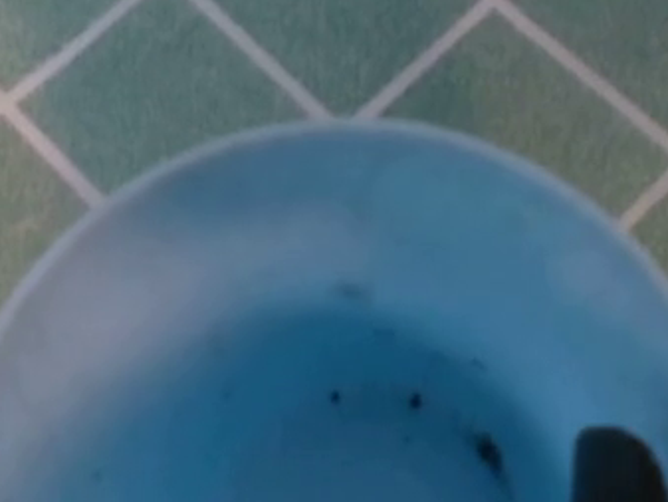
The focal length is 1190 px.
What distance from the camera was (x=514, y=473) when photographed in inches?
7.95

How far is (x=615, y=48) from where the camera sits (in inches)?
8.92

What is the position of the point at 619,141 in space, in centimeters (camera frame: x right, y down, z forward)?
(5.3, -2.0, 22.1)

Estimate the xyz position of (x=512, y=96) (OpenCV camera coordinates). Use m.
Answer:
(0.034, -0.029, 0.224)

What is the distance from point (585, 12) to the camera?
22.9 cm

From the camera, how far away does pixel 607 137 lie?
8.71 inches

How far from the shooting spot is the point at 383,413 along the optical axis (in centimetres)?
20.8

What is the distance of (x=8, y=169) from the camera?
22.7cm

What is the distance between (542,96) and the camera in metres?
0.22

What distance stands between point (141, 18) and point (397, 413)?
9.2 cm

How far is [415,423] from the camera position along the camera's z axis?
20.7cm

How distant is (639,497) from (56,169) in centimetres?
15.4

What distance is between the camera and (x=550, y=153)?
0.724ft

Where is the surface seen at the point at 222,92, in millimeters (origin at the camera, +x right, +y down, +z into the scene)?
(-21, -30, 228)
